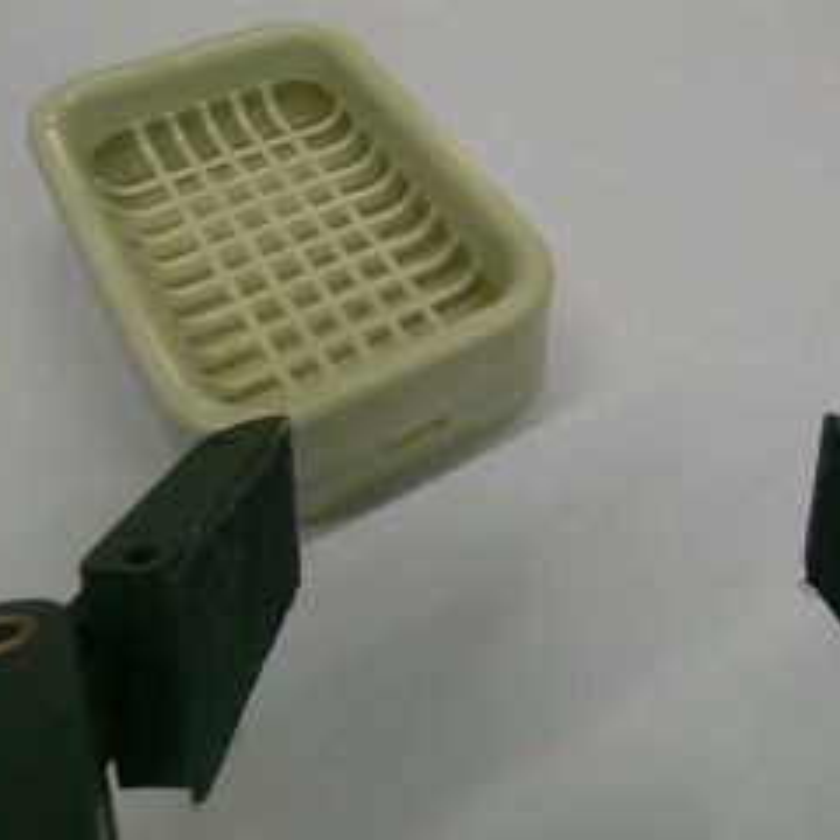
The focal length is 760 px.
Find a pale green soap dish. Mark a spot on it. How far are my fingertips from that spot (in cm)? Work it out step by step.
Where the fingertips would meet: pixel (541, 463), depth ~ 11.2 cm
Pale green soap dish: pixel (320, 264), depth ~ 18.2 cm
Ahead = object depth - fingertip depth = 18.2 - 11.2 = 7.0 cm
Right of the fingertips ~ -4.6 cm
Down from the fingertips ~ -4.4 cm
Total distance = sqrt(ahead**2 + right**2 + down**2) = sqrt(7.0**2 + (-4.6)**2 + (-4.4)**2) = 9.5 cm
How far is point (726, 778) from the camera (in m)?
0.133
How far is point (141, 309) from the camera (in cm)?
14.6
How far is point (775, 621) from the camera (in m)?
0.149
